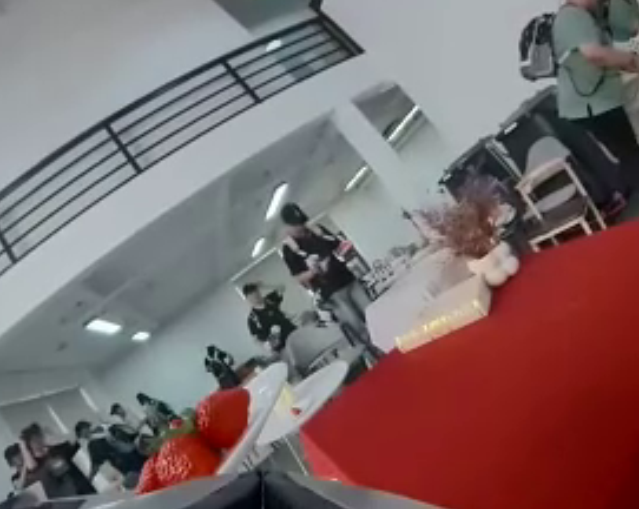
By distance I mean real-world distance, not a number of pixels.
**Q: distance between point <109, 274> and point <166, 258>? Roughly is fine. Write numbers in words.**
ninety-two centimetres

**Depth estimate for the red table near <576, 378>, please. Roughly is fine. Write numbers in words. Not visible? Then just say 'null'.**
thirty-six centimetres

**Give the pixel coordinates of any strawberries. Not visible? Then just say 'null'.**
<213, 425>

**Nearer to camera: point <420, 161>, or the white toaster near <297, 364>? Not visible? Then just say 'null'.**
null

**Given 300 centimetres, is point <437, 95> nearer the camera than that?**
no

